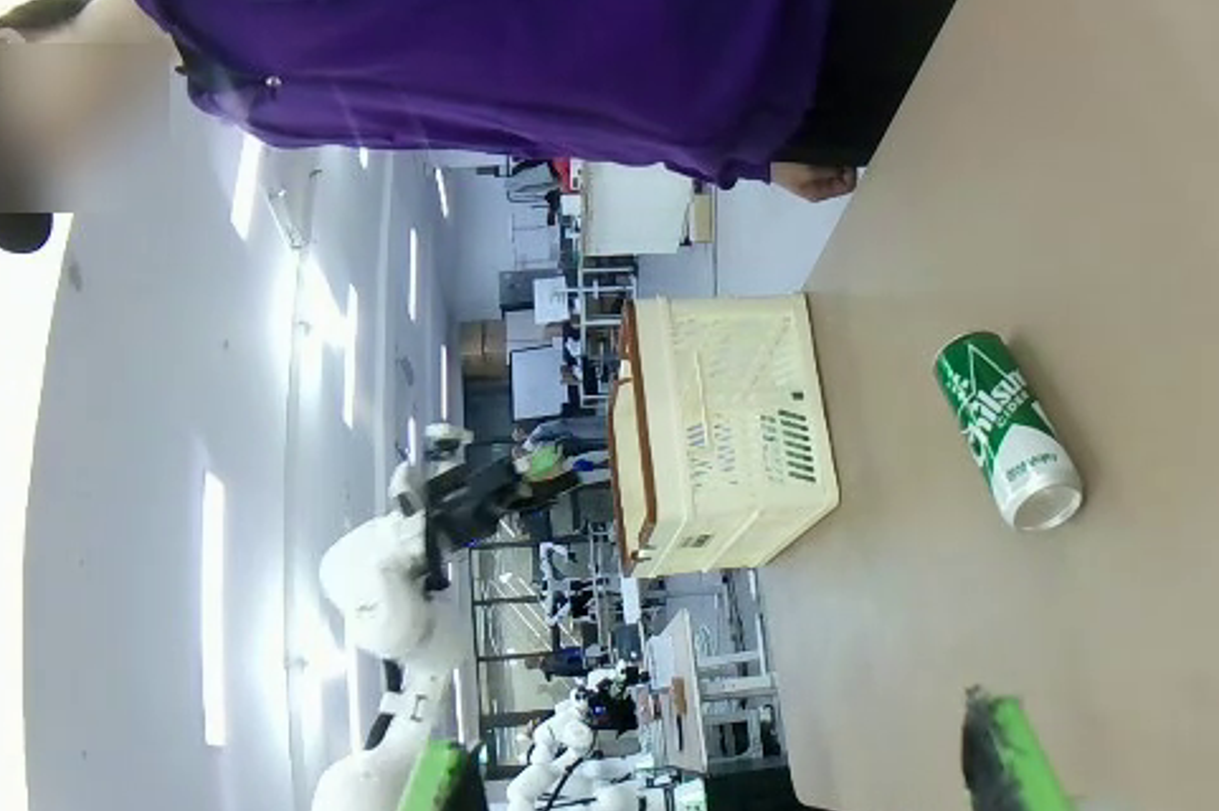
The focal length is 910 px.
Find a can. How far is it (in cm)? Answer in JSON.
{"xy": [1035, 485], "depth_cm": 50.5}
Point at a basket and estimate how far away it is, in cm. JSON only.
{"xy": [721, 442], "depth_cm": 95.4}
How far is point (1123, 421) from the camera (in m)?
0.473
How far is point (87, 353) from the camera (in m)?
2.275
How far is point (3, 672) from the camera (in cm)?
173.7
